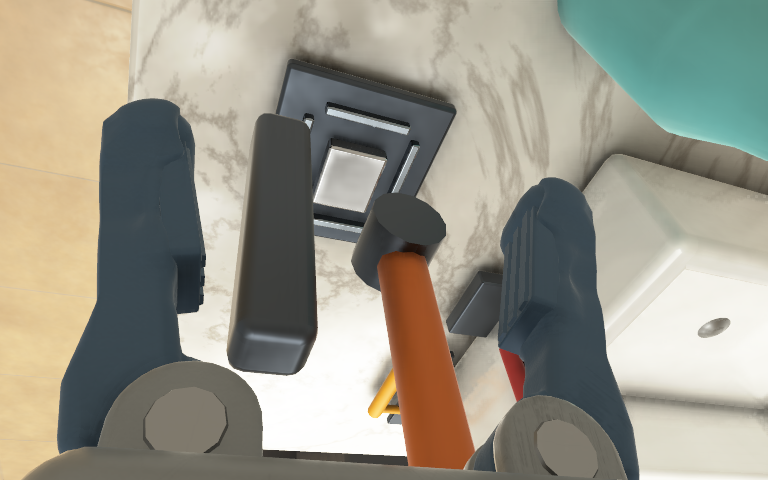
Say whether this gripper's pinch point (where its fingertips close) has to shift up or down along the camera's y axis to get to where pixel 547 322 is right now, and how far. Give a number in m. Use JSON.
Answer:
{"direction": "down", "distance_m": 0.029}

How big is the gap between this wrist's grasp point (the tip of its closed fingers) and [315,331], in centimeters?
11.3

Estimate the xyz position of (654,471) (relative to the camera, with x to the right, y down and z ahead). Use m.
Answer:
(0.365, 0.312, 0.713)

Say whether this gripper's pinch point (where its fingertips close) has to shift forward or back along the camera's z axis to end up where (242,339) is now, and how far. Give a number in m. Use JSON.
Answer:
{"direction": "forward", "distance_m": 0.089}

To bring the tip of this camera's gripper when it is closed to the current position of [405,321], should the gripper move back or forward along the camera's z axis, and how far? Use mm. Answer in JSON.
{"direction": "forward", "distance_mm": 126}

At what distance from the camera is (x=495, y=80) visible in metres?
0.436

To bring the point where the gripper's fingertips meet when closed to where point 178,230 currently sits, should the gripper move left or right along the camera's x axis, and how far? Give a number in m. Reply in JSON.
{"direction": "left", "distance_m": 0.028}

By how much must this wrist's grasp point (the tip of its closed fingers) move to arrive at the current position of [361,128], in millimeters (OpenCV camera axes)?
(-13, -76, 305)

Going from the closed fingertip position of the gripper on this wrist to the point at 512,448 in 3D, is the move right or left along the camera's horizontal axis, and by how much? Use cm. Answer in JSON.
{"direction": "right", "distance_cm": 2.2}

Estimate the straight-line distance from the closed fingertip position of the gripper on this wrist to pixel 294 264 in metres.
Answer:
0.125

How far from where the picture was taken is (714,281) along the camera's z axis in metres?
0.637

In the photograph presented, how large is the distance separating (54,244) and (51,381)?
750 mm

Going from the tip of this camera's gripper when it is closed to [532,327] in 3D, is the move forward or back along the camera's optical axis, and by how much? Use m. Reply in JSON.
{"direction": "back", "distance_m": 0.022}

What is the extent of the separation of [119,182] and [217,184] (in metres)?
0.397

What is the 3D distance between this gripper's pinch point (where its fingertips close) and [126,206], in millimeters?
52

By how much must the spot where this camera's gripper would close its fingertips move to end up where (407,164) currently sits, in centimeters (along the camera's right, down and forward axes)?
(2.5, -5.0, 32.5)

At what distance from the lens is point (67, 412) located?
6.2cm

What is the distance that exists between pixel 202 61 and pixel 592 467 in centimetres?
39.9

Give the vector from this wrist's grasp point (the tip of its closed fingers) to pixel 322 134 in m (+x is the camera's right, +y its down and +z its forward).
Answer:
(-0.045, -0.071, 0.304)

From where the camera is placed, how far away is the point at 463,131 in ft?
1.528
